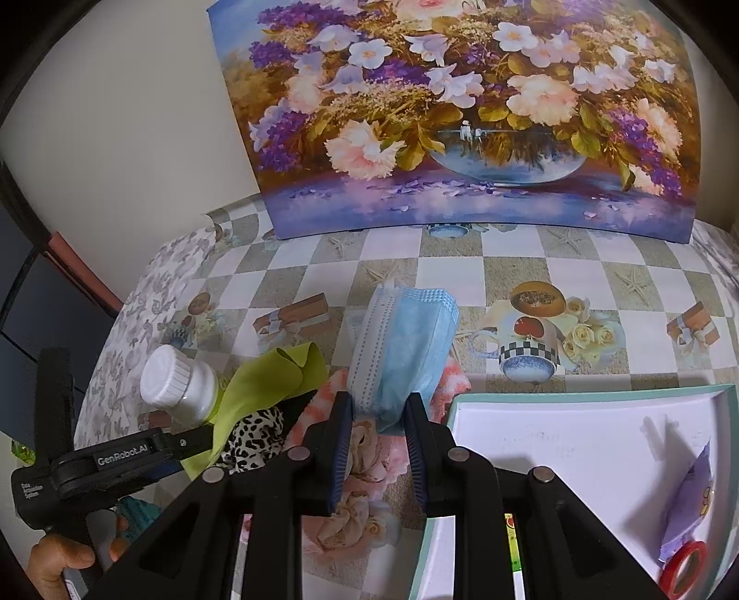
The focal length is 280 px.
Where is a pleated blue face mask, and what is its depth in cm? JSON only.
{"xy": [409, 326], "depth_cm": 12.2}
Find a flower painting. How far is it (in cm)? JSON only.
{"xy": [375, 113], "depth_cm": 23.4}
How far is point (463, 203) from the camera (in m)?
0.28
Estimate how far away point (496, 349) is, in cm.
21.3
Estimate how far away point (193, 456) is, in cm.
16.0
